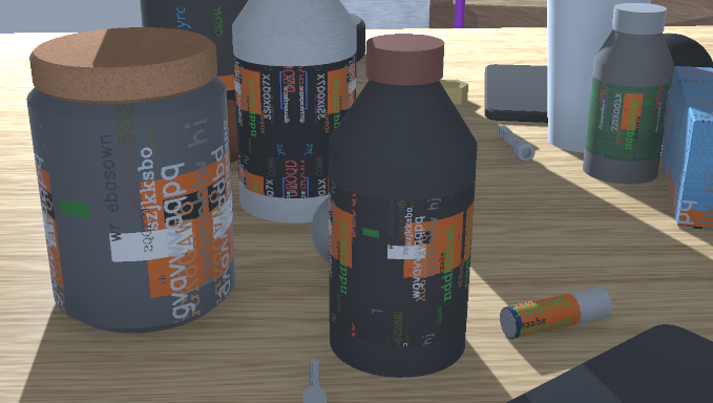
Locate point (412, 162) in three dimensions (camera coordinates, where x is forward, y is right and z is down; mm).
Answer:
(348, 21, -15)

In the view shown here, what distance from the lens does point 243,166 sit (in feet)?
1.747

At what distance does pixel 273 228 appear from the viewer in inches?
20.48

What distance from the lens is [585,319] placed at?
42.0 centimetres

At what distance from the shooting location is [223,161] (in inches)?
16.18

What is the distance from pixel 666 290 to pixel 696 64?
0.255 metres

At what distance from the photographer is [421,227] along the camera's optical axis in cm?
35.8

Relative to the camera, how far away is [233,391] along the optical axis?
372mm

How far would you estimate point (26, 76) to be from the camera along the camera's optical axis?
82.0 cm

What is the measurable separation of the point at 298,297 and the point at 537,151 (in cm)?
25.9

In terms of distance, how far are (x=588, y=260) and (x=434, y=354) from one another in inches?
5.46

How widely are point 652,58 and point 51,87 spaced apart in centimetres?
35.3

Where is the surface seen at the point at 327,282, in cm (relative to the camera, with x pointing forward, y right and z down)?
(46.0, -1.5, 4.0)

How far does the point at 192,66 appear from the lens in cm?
38.2

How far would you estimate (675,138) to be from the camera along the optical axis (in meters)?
0.567

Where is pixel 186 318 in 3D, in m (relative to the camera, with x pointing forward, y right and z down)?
(0.413, -0.076, 0.052)
